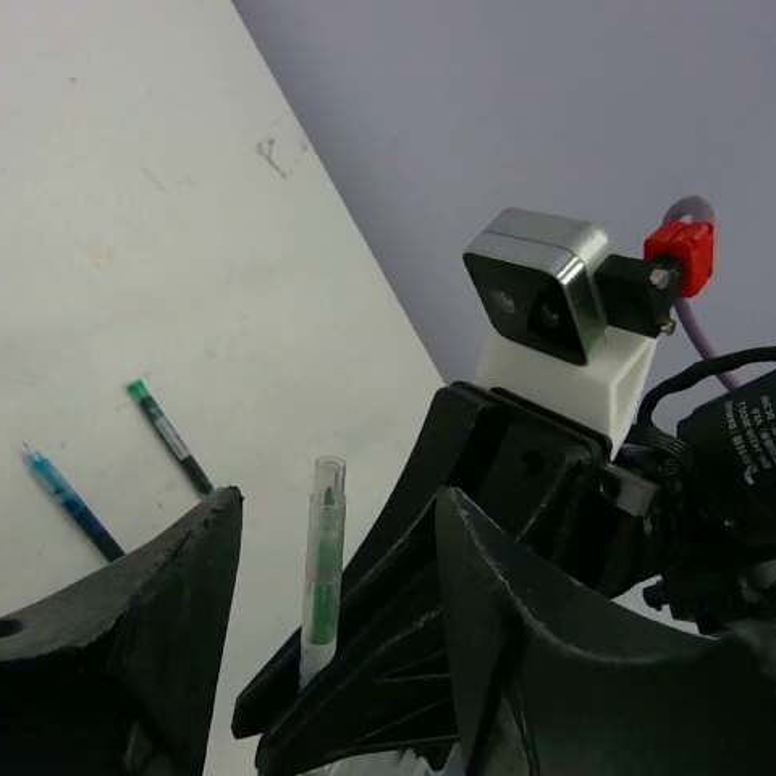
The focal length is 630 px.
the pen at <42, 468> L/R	left
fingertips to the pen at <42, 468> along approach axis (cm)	12
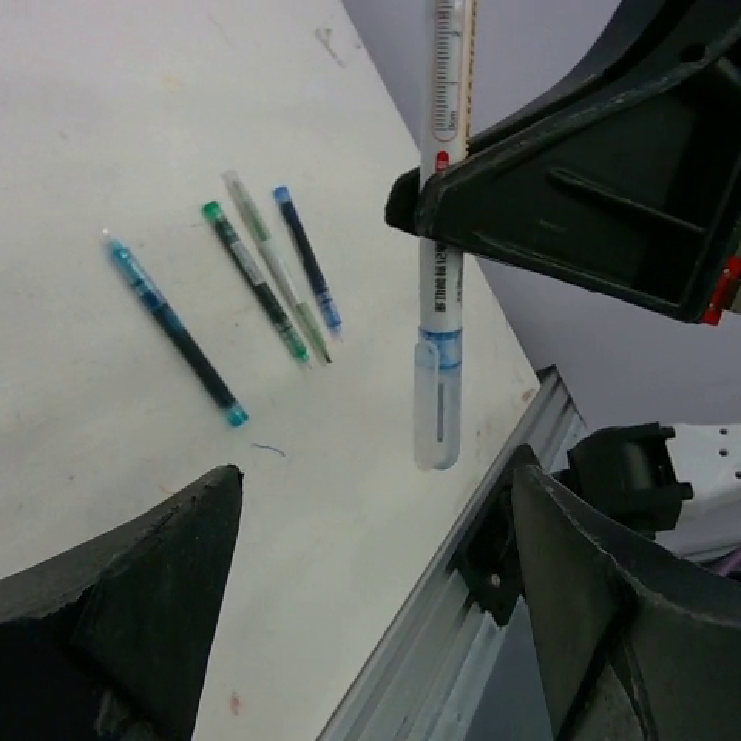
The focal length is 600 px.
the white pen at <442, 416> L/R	right
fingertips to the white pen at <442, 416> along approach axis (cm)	2
